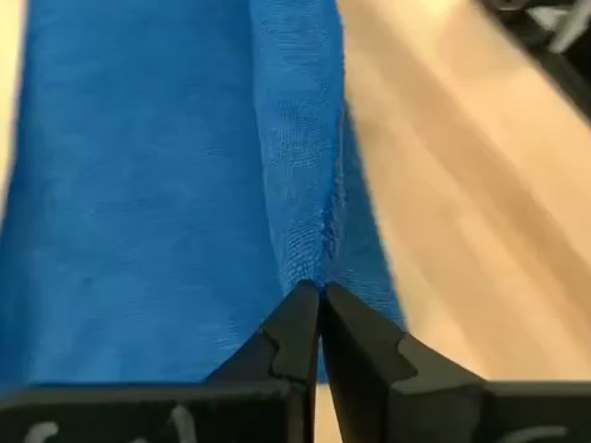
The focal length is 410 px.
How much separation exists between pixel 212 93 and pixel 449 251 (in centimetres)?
14.8

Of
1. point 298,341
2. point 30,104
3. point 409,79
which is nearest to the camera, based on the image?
point 298,341

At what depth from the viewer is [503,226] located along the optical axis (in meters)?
0.208

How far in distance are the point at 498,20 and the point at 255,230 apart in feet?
0.700

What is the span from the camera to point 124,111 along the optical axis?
0.693 feet

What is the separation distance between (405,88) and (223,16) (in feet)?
0.383

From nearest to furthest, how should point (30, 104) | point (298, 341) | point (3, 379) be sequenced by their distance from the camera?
point (298, 341)
point (3, 379)
point (30, 104)

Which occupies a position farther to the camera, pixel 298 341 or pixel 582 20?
pixel 582 20

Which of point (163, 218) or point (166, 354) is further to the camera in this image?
point (163, 218)

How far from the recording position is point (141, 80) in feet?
0.721

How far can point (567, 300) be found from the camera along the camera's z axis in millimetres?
196

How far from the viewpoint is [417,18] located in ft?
0.857

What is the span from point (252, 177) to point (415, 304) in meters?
0.098

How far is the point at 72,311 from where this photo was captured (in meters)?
0.170

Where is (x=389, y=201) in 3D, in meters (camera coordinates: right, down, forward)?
(0.047, -0.010, 0.207)

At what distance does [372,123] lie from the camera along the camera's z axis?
225 millimetres

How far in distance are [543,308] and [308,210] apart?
5.07 inches

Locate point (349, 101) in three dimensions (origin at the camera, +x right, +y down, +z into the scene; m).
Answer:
(0.030, -0.067, 0.229)

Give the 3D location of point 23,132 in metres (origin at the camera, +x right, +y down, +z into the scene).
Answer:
(-0.139, -0.045, 0.201)

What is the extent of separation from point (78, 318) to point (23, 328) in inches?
0.89

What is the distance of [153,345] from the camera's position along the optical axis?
16.8 cm

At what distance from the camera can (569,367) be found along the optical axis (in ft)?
0.601
